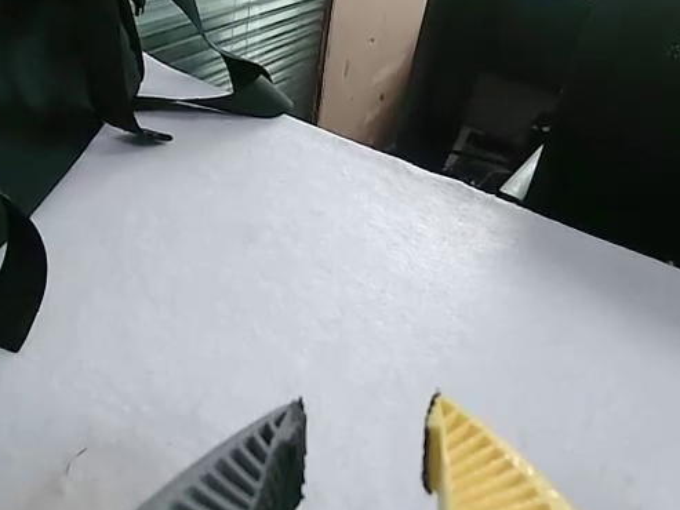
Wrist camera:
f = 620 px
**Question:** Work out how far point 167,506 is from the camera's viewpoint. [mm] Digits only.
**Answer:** 90

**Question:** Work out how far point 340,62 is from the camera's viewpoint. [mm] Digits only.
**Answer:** 1044

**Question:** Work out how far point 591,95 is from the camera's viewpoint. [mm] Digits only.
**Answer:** 518

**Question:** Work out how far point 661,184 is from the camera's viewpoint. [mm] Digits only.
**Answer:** 522

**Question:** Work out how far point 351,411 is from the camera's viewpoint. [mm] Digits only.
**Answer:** 300

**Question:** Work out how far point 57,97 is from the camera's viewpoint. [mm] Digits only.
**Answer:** 418

